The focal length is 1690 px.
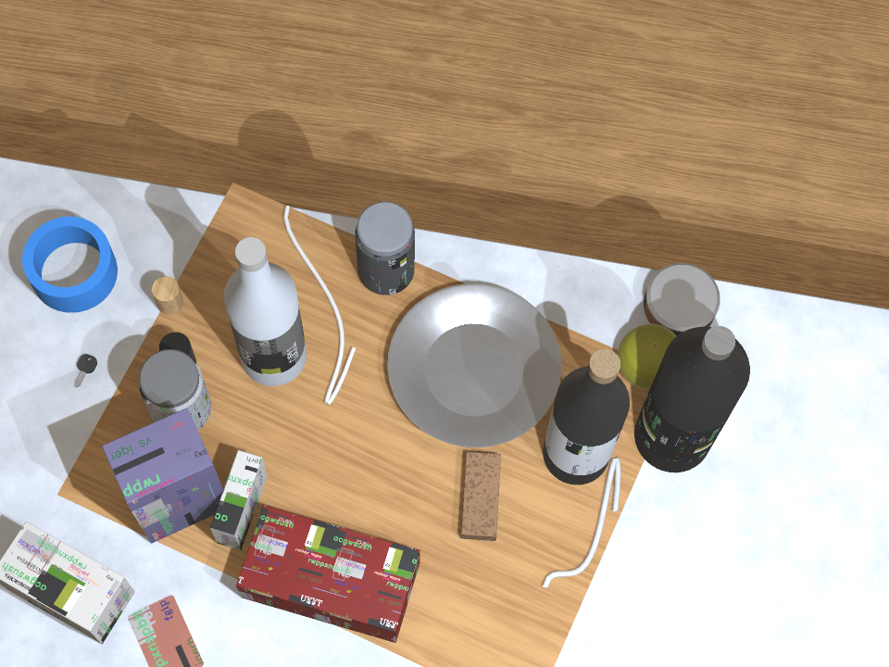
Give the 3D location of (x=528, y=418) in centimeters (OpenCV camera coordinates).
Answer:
(9.4, 9.5, 190.2)

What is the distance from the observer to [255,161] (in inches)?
106.19

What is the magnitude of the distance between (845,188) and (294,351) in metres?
1.19

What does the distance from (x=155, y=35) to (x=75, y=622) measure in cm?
129.4

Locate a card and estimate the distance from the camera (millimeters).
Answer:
(165, 635), 1826 millimeters

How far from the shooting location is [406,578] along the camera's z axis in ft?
5.87

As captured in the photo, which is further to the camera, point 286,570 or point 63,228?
point 63,228

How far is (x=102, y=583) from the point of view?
1.77 m

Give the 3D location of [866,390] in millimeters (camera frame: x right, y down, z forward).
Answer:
(485, 65, 1941)

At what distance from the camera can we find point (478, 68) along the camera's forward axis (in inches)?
108.83

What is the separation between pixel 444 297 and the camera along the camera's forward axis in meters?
1.95

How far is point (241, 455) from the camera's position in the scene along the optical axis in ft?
5.98

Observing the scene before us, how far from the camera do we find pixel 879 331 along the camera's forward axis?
196.7 centimetres

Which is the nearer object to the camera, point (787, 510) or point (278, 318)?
point (278, 318)

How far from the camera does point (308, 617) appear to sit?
1.83m

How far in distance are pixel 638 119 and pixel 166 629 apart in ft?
4.22

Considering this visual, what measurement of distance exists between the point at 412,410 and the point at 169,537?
30.4cm
